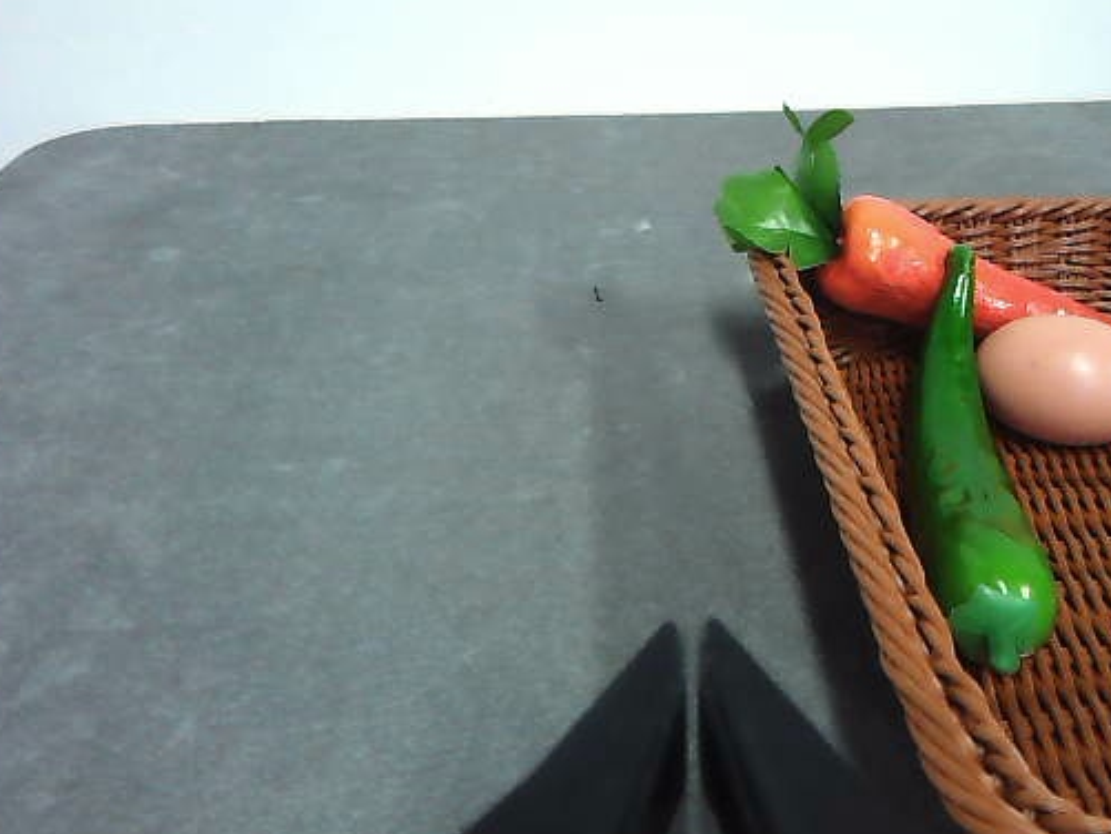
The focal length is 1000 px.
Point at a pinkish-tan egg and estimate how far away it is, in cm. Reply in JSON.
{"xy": [1065, 382], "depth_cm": 33.2}
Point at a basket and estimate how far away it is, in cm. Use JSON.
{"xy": [854, 471], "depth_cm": 25.5}
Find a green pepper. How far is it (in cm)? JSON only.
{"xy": [972, 520], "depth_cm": 27.0}
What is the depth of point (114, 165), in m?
0.617
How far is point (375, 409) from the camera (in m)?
0.389
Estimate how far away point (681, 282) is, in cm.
49.1
